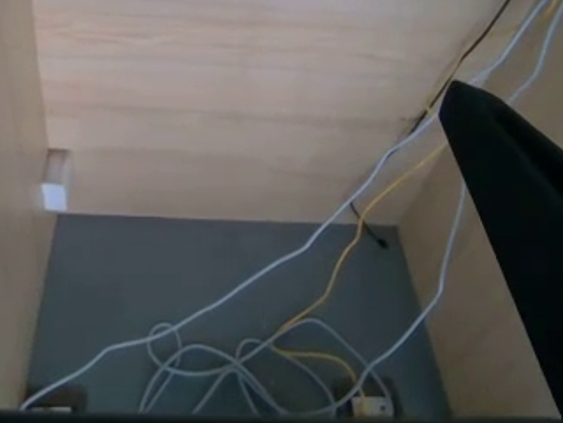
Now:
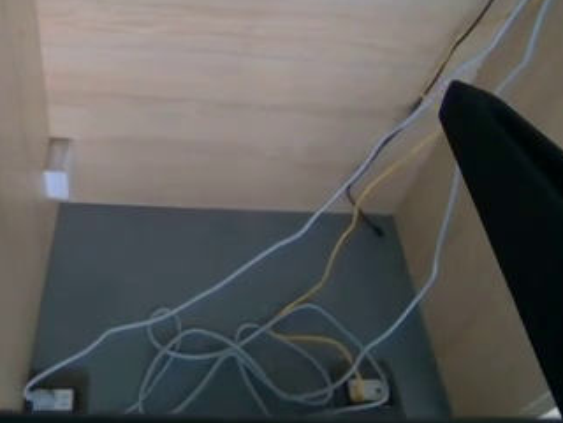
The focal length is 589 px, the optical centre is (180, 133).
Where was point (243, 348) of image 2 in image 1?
[244, 364]
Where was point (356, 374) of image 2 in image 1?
[360, 392]
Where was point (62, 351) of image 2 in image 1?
[60, 370]
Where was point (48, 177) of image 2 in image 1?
[45, 189]
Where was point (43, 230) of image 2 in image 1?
[40, 241]
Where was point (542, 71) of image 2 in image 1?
[554, 85]
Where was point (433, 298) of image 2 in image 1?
[439, 314]
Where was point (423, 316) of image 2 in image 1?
[428, 332]
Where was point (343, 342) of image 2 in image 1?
[347, 359]
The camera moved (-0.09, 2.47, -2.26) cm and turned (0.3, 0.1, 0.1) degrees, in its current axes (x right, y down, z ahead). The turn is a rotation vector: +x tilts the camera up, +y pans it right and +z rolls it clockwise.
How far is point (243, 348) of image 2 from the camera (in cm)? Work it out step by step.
Same point in image 1: (244, 364)
Lens distortion: small
With the camera's turn undone = (244, 364) rotated by (-0.3, -0.1, -0.1) degrees = (243, 367)
Parallax in y = 367 - 348 = 19 px
Pixels from centre = 367 - 133 = 234 px
Depth = (focal length * move down - pixels from centre * move ahead) / parallax = (589 * 2.47 - 234 * (-2.26)) / 19 = (1454.83 - (-528.84)) / 19 = 1983.67 / 19 = 104.4 cm
